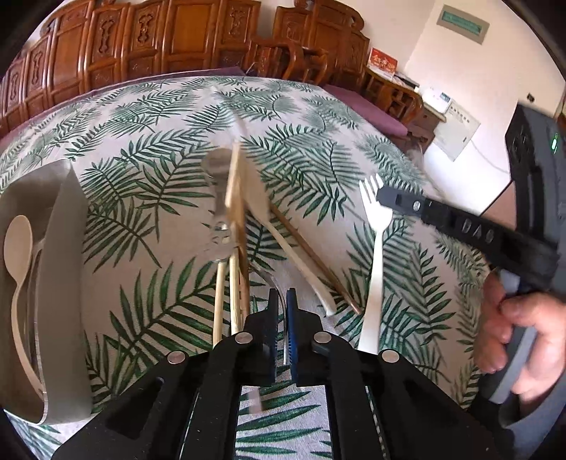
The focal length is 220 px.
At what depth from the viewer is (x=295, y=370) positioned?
0.068m

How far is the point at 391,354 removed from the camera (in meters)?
0.066

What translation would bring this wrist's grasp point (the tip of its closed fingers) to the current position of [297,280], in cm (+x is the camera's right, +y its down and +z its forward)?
(1.2, -0.4, 3.7)

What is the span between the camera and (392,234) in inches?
9.14

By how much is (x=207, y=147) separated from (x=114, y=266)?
173mm

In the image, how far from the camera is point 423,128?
1185mm

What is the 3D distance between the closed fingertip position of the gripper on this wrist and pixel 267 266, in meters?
0.042

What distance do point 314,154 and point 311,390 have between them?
274mm

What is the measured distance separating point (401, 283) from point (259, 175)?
18.8 cm

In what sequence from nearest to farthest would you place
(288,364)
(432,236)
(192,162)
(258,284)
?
(288,364), (258,284), (192,162), (432,236)

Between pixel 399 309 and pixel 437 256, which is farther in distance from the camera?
pixel 437 256

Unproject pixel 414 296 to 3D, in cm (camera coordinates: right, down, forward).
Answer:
(13.5, 5.7, 18.8)

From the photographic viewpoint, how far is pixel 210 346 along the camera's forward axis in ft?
0.404

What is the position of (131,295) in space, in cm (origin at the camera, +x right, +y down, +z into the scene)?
(-10.8, 3.9, 12.4)

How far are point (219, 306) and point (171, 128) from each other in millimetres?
257

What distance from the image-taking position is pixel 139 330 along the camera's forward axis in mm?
114

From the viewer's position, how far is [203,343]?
0.404 feet

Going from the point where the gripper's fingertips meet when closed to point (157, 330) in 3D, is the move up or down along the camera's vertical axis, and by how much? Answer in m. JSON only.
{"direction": "down", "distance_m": 0.024}

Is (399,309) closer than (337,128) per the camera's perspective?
Yes

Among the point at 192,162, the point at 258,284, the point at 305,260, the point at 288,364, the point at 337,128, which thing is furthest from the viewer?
the point at 337,128

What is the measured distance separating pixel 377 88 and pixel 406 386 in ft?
5.139

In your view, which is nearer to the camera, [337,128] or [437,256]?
[437,256]

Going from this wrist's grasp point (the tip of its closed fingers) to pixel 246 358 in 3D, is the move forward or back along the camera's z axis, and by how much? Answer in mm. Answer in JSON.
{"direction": "back", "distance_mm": 59}

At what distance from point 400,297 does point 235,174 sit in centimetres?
18.7

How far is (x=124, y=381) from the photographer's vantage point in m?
0.090

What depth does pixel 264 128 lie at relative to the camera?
0.966 ft

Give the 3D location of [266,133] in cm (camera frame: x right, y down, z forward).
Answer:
(-2.4, -15.5, 28.7)
